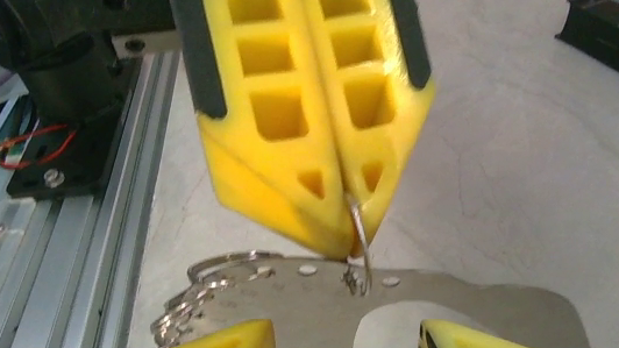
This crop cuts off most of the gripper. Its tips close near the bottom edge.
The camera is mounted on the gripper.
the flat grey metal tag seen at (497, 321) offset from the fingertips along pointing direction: 13 centimeters
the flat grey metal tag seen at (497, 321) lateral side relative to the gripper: right
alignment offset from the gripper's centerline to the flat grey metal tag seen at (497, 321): 9 centimeters to the right, 12 centimeters down
